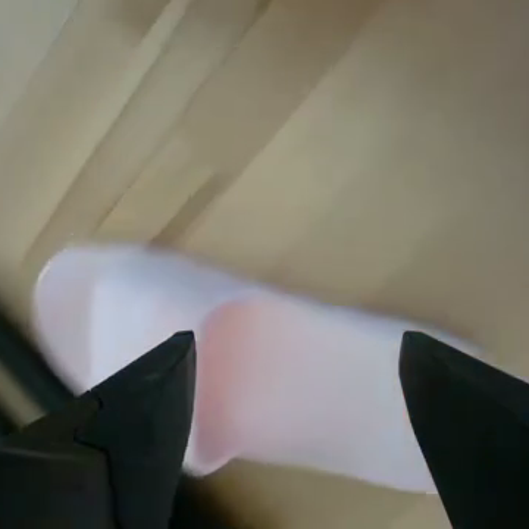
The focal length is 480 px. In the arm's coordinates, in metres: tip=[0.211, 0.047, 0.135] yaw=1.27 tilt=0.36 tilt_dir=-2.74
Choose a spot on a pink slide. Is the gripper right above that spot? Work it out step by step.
Pink slide: at (299, 387)
Where the gripper would land: (329, 285)
Error right in the image ≈ -0.014 m
Error up in the image ≈ -0.055 m
Image right, in the arm's axes = (cos(yaw), sin(yaw)) = (cos(1.27), sin(1.27)) = (0.296, 0.955)
Image up, in the arm's axes = (-sin(yaw), cos(yaw)) = (-0.955, 0.296)
Move = error right × image right + error up × image up = -0.014 × (0.296, 0.955) + (-0.055) × (-0.955, 0.296) = (0.048, -0.030) m
Target = tip + move = (0.211, 0.047) + (0.048, -0.030) = (0.259, 0.017) m
Length of the move = √(0.048² + (-0.030)²) = 0.057 m
Lined up (within 0.02 m)? 0.057 ≥ 0.02, so no
